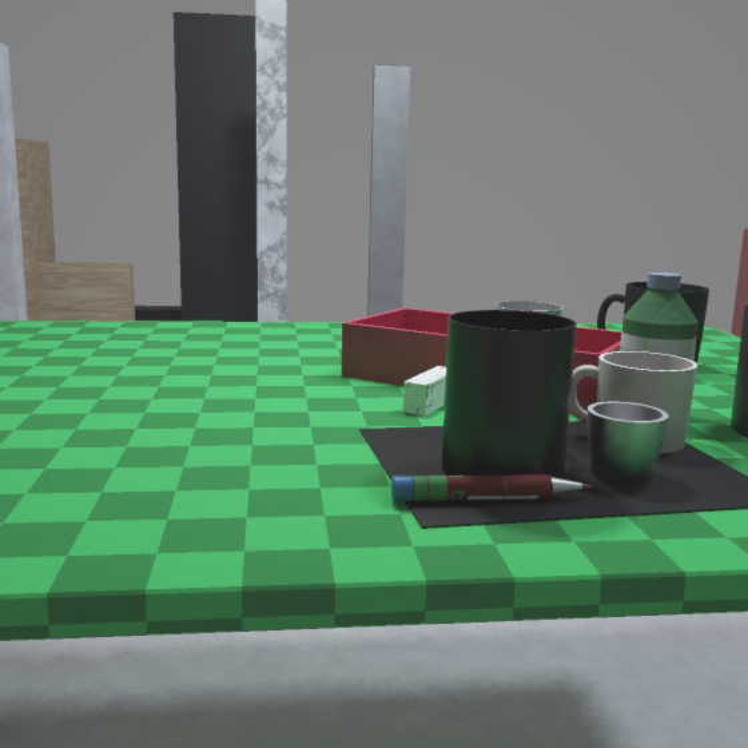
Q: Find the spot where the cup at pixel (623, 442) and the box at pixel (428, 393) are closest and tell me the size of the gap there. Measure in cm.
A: 18.8
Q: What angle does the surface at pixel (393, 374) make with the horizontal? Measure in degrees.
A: 90
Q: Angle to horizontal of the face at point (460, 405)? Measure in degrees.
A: 90
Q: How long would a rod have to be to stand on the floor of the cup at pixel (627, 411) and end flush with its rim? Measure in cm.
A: 4.4
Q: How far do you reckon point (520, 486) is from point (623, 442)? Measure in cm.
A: 9.3
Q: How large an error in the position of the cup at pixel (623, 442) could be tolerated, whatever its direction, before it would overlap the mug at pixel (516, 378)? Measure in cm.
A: 1.5
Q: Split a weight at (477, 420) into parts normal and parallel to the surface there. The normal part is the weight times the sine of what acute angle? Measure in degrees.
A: 0
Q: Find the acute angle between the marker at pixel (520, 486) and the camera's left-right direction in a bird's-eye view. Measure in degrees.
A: 5
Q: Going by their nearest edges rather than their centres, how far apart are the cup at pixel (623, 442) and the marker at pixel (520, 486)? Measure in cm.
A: 3.8
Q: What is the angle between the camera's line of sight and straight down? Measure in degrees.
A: 77
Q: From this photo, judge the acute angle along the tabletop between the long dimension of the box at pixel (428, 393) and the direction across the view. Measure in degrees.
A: 63
